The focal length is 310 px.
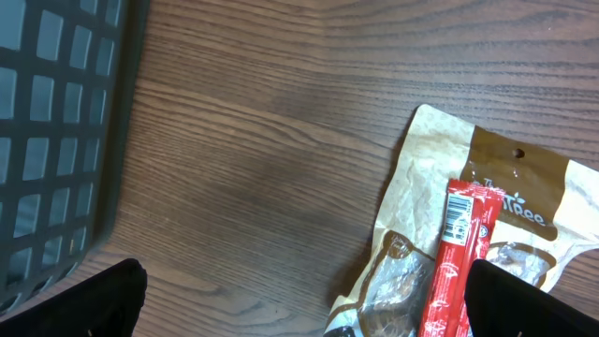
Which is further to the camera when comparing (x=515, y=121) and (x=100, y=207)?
(x=100, y=207)

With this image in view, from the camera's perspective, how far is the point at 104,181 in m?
0.262

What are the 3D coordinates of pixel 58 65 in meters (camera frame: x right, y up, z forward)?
(-0.148, 0.064, 0.184)

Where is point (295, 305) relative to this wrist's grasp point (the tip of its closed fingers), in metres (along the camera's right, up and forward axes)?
(-0.004, -0.086, 0.173)

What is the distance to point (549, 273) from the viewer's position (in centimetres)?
21.2

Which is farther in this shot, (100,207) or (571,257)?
(100,207)

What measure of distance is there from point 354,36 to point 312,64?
3.9 centimetres

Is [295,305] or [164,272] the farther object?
[164,272]

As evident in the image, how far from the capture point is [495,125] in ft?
0.745

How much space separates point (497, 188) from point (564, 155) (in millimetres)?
68

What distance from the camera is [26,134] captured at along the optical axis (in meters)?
0.173

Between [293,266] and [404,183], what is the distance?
4.68 inches

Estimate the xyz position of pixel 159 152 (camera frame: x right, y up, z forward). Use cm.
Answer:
(-13.0, 1.6, 27.9)

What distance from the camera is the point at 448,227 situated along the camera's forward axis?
20.7 centimetres

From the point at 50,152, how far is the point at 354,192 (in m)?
0.214

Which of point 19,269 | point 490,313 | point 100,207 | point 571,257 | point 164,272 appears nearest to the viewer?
point 490,313

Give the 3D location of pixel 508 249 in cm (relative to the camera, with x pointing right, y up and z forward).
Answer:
(14.4, -5.5, 20.8)

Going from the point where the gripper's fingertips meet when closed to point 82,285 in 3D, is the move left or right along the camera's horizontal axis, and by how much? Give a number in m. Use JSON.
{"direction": "left", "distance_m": 0.054}

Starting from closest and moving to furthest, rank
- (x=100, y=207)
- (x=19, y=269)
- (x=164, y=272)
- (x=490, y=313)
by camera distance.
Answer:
(x=490, y=313) → (x=19, y=269) → (x=100, y=207) → (x=164, y=272)

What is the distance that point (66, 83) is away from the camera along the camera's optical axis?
0.192m

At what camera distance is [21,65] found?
0.162 metres

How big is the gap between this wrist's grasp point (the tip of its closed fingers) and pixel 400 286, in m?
0.163

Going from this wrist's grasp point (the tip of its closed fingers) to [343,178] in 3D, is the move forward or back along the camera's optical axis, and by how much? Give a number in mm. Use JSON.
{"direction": "forward", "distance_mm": 156}

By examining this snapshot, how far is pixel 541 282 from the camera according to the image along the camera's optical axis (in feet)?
0.704

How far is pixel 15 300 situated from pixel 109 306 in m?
0.181

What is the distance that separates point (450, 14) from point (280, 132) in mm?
158

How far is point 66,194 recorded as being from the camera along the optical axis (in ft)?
0.700
